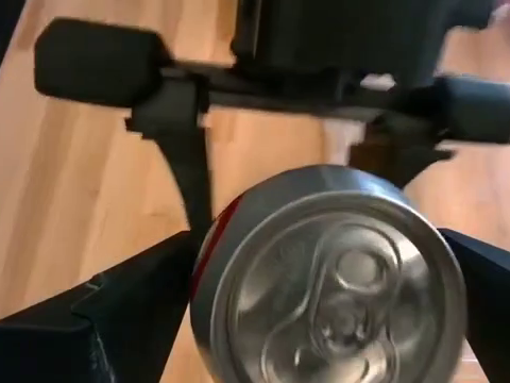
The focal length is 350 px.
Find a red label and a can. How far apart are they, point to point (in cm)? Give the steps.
Red label: at (220, 227), depth ≈ 8.7 cm
Can: at (328, 303), depth ≈ 8.1 cm
Offset across the image ≈ 3.2 cm
Depth offset = 8.7 − 8.1 = 0.6 cm
Straight-line distance = √(offset across the image² + depth offset²) = √(3.2² + 0.6²) = 3.3 cm
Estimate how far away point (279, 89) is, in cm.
13.6
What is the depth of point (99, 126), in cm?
38.4
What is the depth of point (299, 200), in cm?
7.8
